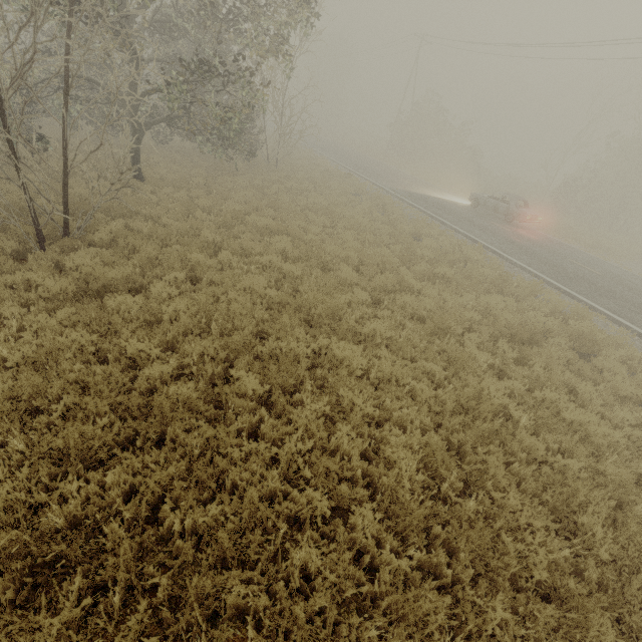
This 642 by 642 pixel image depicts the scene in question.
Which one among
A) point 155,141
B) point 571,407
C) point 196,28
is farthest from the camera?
point 155,141

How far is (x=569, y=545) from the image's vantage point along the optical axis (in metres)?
3.97

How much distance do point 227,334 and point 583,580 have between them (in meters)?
6.35

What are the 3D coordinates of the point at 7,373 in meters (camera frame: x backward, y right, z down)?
(-4.40, -4.30, 0.72)

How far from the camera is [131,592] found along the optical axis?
3.10 metres

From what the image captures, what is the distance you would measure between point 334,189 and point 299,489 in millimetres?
16956

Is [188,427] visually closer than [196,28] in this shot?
Yes

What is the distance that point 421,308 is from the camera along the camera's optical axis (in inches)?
323

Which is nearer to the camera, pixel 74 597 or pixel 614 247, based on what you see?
pixel 74 597

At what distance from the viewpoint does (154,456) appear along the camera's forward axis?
3865 millimetres

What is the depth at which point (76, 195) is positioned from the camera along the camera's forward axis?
32.8ft

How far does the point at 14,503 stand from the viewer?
335 centimetres

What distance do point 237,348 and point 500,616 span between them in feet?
15.5

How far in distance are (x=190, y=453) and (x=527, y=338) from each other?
8228 mm

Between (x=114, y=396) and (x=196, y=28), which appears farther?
(x=196, y=28)

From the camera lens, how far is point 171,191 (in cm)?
1266

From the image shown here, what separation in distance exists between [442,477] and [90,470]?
4.62 metres

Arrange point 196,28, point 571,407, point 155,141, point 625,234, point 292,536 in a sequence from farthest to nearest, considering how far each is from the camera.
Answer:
point 625,234
point 155,141
point 196,28
point 571,407
point 292,536

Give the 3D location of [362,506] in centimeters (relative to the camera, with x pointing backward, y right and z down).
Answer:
(-411, 53, 237)

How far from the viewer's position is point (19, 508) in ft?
10.4

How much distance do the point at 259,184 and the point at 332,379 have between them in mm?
13211
